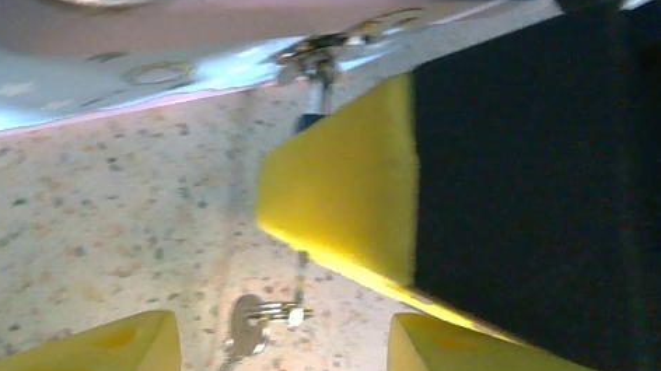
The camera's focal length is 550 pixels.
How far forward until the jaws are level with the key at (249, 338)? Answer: ~4.0 centimeters.
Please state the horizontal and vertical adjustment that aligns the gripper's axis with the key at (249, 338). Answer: Left by 0.9 centimeters and down by 4.3 centimeters.
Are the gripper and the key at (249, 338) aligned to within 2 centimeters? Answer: No.
